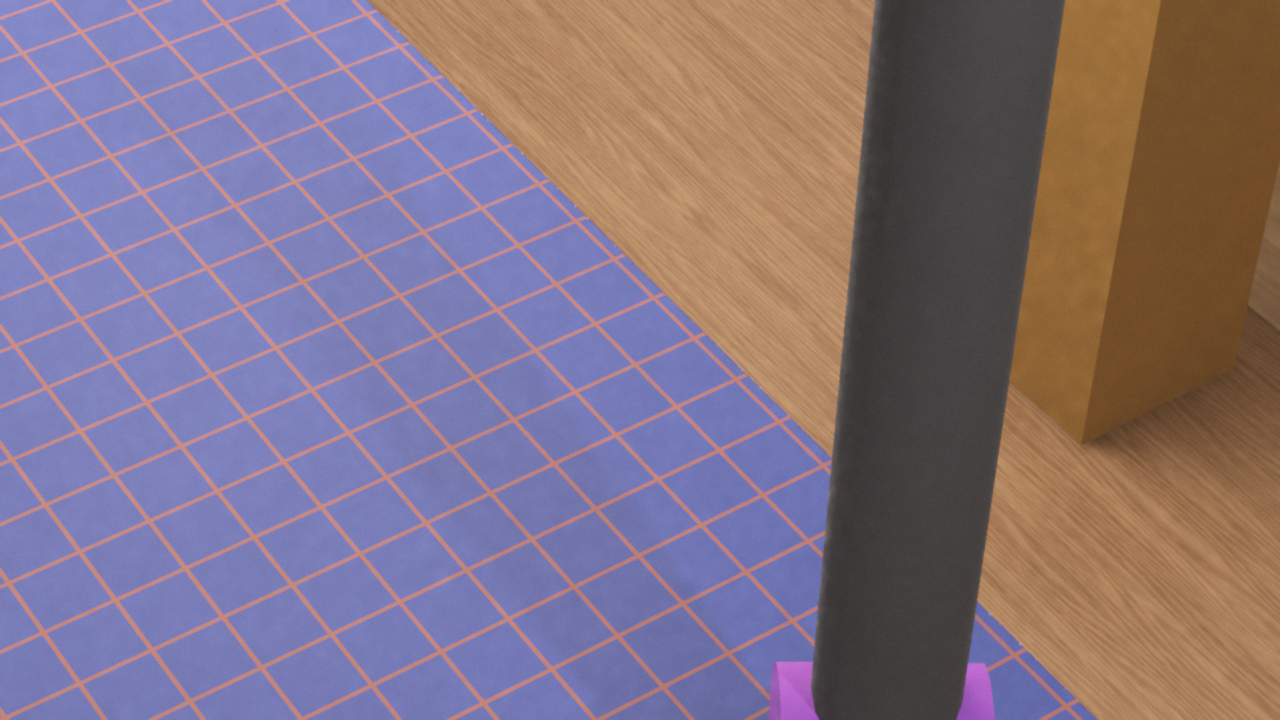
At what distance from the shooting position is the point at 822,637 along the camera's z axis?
1.234m

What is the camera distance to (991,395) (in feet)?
3.687

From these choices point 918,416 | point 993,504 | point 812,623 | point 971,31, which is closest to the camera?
point 971,31

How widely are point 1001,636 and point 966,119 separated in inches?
22.02

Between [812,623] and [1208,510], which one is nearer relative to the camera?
[812,623]

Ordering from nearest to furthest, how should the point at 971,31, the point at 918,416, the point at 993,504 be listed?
the point at 971,31
the point at 918,416
the point at 993,504

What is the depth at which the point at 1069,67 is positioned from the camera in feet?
8.857

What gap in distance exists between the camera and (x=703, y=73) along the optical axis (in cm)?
336.1

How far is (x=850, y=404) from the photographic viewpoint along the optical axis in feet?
3.738

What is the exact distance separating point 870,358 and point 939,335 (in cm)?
3.4

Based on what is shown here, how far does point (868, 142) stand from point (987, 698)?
31.9cm

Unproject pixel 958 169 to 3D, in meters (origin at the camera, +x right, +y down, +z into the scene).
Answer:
(0.113, -0.068, 1.037)

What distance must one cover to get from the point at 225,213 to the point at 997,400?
0.747 m

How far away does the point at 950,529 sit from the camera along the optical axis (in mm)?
1163

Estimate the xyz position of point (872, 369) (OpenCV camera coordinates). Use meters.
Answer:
(0.089, 0.004, 1.114)

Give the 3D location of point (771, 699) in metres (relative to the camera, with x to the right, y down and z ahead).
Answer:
(0.060, 0.154, 1.326)

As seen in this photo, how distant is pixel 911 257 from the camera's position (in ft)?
3.506

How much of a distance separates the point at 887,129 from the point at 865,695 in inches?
11.46

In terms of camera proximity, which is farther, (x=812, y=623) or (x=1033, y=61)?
(x=812, y=623)

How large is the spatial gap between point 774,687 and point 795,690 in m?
0.034

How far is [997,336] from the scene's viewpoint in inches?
43.39

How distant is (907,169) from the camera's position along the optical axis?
1.045 metres

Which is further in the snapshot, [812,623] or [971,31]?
[812,623]
